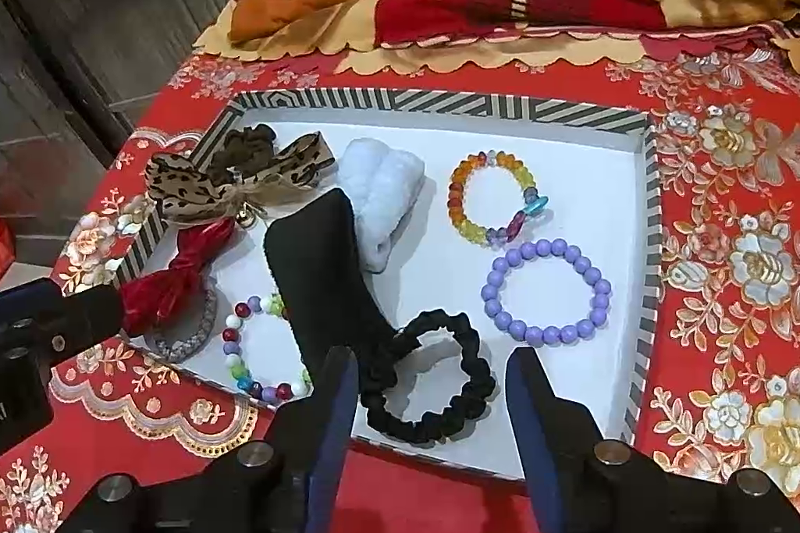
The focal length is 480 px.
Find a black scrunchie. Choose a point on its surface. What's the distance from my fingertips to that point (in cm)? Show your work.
Where the fingertips would meet: at (428, 372), depth ≈ 12.9 cm
Black scrunchie: at (378, 374), depth ≈ 23.3 cm
Ahead = object depth − fingertip depth = 23.3 − 12.9 = 10.4 cm
Right of the fingertips ≈ -2.4 cm
Down from the fingertips ≈ 3.1 cm
Distance = √(ahead² + right² + down²) = √(10.4² + (-2.4)² + 3.1²) = 11.1 cm
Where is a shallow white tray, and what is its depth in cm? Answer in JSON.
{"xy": [590, 160], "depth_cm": 30.6}
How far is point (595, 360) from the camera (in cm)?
23.1
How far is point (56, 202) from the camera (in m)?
1.398
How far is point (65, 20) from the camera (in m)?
0.783
